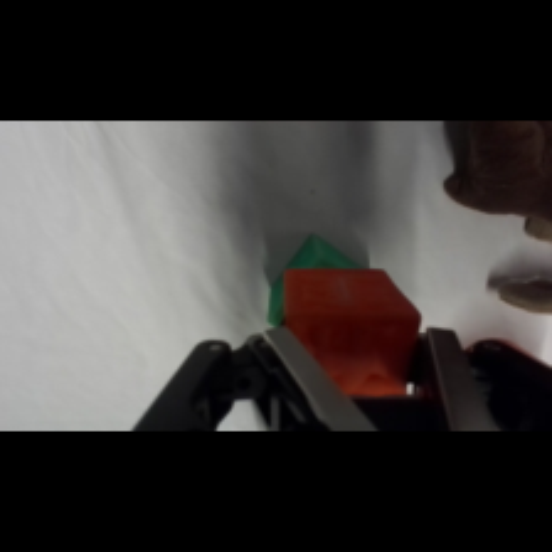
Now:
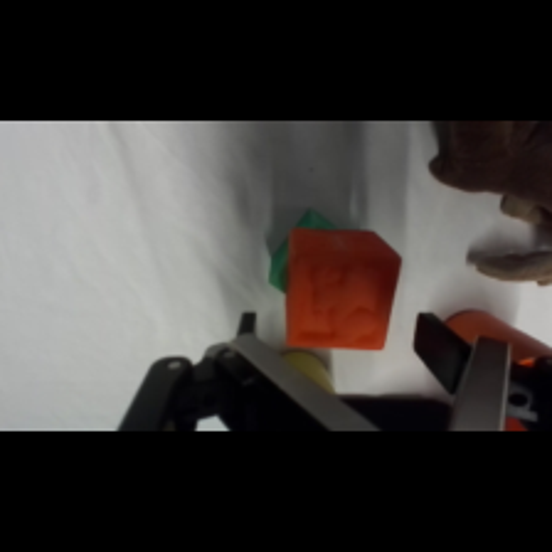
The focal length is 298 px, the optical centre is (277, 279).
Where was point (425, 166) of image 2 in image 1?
[439, 184]
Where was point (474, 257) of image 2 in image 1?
[495, 283]
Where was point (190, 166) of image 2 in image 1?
[178, 190]
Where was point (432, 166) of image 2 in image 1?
[448, 185]
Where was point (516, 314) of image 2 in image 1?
[542, 344]
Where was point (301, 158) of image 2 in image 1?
[301, 180]
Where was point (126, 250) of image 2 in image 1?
[111, 281]
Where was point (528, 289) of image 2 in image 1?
out of view
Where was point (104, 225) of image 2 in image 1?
[86, 255]
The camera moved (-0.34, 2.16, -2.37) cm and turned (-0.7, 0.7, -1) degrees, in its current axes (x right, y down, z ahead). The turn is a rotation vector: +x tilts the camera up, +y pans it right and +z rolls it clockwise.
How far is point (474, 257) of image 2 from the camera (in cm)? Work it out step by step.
Match in image 1: (495, 283)
Lens distortion: small
Without the rotation = (495, 283) rotated by (0.7, -0.7, 1) degrees = (489, 283)
Parallax in y = 283 - 257 = 26 px
Pixels from centre = 283 - 279 = 4 px
Depth = (focal length * move down - pixels from centre * move ahead) / parallax = (298 * 2.16 - 4 * (-2.37)) / 26 = (643.68 - (-9.48)) / 26 = 653.16 / 26 = 25.1 cm
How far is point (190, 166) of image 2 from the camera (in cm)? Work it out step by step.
Match in image 1: (178, 190)
Lens distortion: small
Without the rotation = (178, 190) rotated by (0.7, -0.7, 1) degrees = (175, 184)
Parallax in y = 184 - 166 = 18 px
Pixels from centre = 184 - 279 = -95 px
Depth = (focal length * move down - pixels from centre * move ahead) / parallax = (298 * 2.16 - (-95) * (-2.37)) / 18 = (643.68 - 225.15) / 18 = 418.53 / 18 = 23.3 cm
